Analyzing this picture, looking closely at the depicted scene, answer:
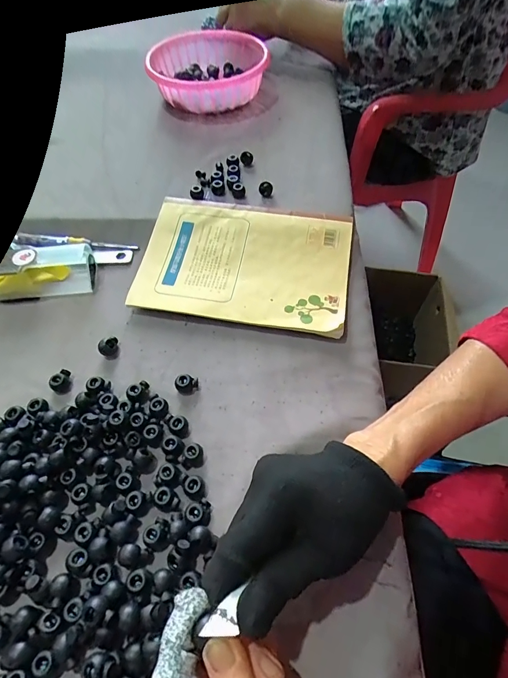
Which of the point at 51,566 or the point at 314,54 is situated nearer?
the point at 51,566

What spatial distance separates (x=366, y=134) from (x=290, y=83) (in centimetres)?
18.9

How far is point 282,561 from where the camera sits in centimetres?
20.3

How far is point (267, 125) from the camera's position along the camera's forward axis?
526 millimetres

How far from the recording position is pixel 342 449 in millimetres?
256

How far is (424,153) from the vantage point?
714 millimetres

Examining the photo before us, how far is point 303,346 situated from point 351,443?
0.357 ft

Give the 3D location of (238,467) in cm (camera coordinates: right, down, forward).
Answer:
(-1.2, 9.7, 29.4)

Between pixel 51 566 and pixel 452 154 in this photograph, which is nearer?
pixel 51 566

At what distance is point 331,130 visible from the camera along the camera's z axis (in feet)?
1.59

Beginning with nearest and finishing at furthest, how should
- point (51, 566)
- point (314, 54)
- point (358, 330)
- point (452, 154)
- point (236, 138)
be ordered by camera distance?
point (51, 566)
point (358, 330)
point (236, 138)
point (314, 54)
point (452, 154)

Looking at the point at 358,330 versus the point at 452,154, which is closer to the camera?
the point at 358,330

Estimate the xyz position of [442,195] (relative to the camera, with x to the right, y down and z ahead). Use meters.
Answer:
(0.403, -0.307, 0.836)

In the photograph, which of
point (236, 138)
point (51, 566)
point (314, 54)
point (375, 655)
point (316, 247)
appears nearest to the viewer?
point (375, 655)

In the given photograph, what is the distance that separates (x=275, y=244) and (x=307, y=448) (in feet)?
0.69

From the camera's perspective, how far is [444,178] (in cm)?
76.5

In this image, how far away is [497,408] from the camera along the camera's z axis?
11.57 inches

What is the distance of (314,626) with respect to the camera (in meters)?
0.24

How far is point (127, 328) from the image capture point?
0.37 metres

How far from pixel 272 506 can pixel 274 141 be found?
0.45m

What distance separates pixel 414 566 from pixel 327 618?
0.10 metres

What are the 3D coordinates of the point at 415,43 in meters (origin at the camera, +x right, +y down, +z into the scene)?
(0.206, -0.378, 0.499)

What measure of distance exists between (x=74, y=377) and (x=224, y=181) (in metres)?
0.27
